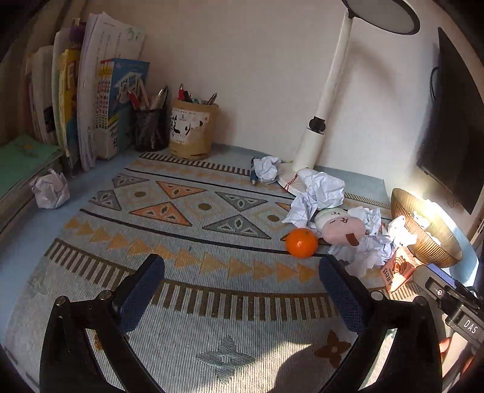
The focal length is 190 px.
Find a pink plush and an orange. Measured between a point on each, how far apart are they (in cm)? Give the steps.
Pink plush: pixel (345, 229), depth ≈ 18.0 cm
Orange: pixel (301, 242), depth ≈ 20.1 cm
Gap in the image plane ≈ 4.8 cm
Depth gap = 20.1 - 18.0 = 2.1 cm
Straight-line distance = √(gap in the image plane² + depth gap²) = √(4.8² + 2.1²) = 5.2 cm
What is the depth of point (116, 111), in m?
0.282
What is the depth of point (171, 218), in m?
0.226
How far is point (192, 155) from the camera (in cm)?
36.9
